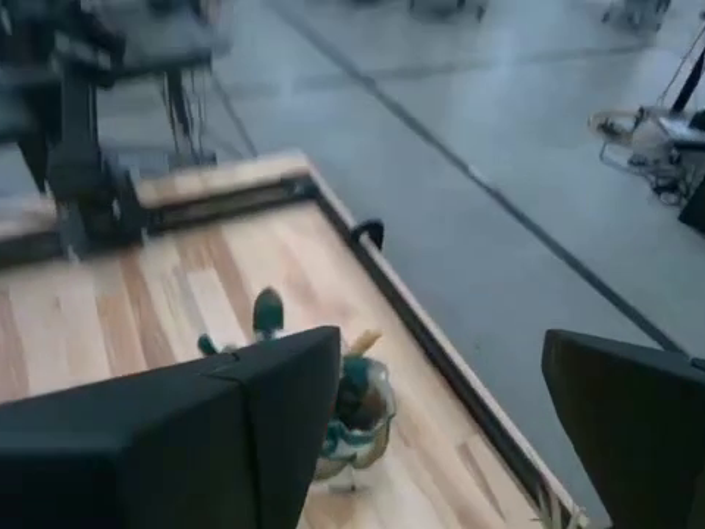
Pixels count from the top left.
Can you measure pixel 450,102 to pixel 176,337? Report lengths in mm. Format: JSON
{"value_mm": 3190}

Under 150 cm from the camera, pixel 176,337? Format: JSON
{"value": true}

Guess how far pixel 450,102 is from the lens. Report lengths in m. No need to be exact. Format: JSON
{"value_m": 3.45}

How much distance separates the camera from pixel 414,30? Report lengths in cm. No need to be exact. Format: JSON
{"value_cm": 450}

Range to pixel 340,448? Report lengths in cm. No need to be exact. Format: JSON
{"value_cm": 48}

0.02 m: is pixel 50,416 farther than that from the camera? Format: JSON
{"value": true}

